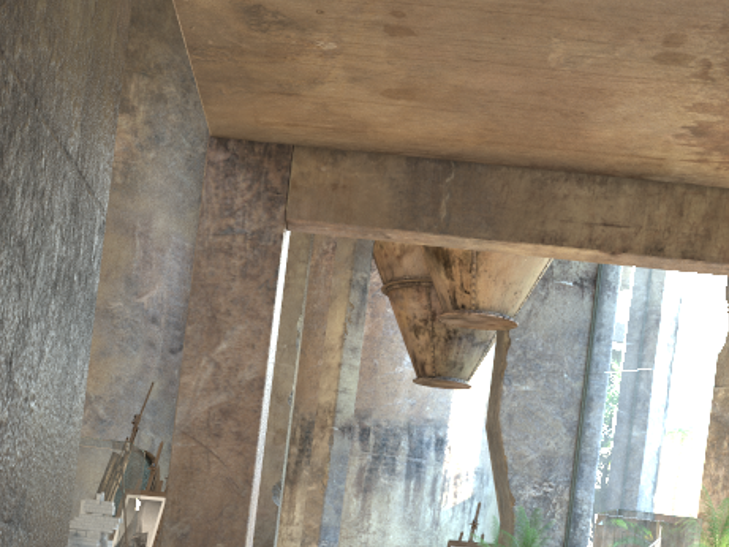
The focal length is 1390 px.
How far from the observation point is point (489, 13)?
7810mm

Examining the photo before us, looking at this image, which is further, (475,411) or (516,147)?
(475,411)

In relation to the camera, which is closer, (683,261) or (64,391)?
(64,391)

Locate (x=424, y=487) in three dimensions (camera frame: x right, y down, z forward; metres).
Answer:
(1.03, 3.55, 23.33)

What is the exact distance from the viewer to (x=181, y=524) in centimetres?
974

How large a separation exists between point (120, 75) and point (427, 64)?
5.24 metres

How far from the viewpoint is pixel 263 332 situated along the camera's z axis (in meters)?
10.0

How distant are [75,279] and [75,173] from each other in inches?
9.3

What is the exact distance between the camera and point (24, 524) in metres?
2.79

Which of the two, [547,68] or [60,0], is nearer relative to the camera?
[60,0]

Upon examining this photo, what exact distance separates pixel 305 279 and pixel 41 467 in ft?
47.0

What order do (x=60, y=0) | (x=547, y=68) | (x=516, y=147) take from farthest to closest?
(x=516, y=147) → (x=547, y=68) → (x=60, y=0)

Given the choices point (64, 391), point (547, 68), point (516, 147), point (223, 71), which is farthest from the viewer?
point (516, 147)

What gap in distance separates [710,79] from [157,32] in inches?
698

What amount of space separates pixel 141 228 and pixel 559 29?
17.1m

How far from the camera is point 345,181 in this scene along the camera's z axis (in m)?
10.3

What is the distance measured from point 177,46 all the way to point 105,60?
73.2ft

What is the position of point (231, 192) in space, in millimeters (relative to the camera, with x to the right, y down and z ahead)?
(-955, -567, 10245)

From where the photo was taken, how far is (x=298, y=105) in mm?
9492

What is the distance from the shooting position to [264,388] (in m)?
9.97

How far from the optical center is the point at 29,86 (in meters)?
2.59

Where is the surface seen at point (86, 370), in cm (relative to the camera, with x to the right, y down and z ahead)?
(-66, 22, 332)

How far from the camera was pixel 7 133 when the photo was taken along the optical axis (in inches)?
96.8
